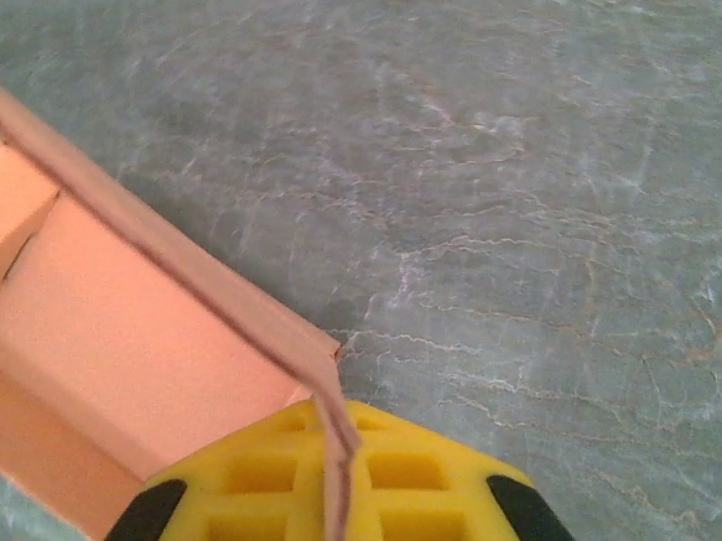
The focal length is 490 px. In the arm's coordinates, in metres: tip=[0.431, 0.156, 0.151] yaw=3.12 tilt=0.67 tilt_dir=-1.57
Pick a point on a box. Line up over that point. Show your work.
Box: pixel (98, 349)
Where the gripper would land: (335, 377)
Offset right in the image: about -0.105 m
Offset up in the image: about 0.012 m
Image right, in the arm's axes = (cos(yaw), sin(yaw)) = (cos(3.12), sin(3.12)) = (-1.000, 0.022)
Image up, in the arm's axes = (-sin(yaw), cos(yaw)) = (-0.022, -1.000)
Move = offset right * image right + offset up * image up = -0.105 * (-1.000, 0.022) + 0.012 * (-0.022, -1.000) = (0.105, -0.014) m
New position = tip + move = (0.431, 0.156) + (0.105, -0.014) = (0.536, 0.142) m
Distance to move = sqrt(0.105^2 + (-0.014)^2) = 0.106 m
Lined up before moving (within 0.02 m)? 0.106 >= 0.02, so no
